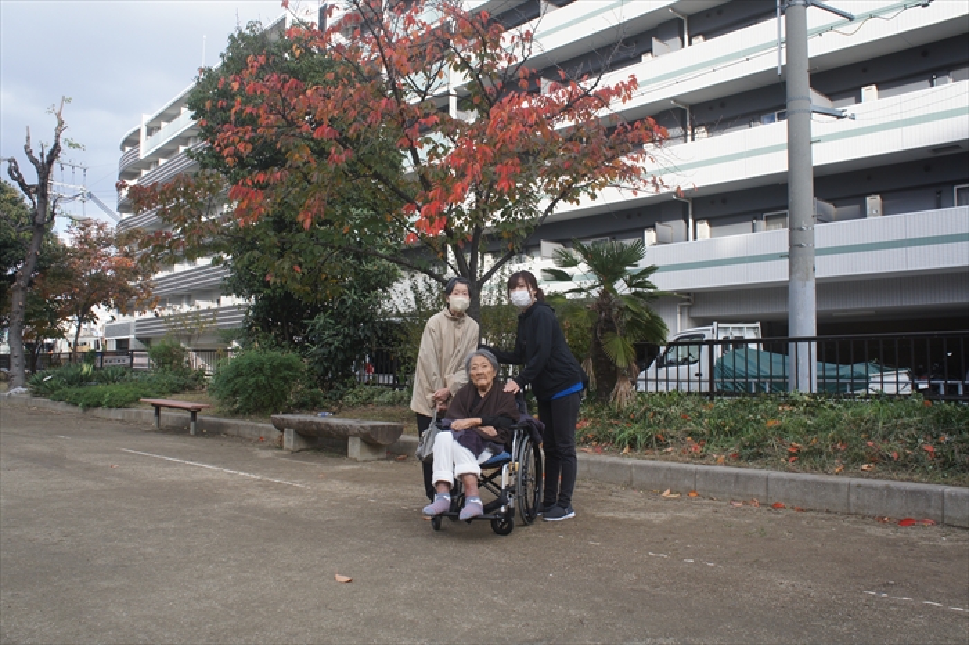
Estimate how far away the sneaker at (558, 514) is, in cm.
513.7
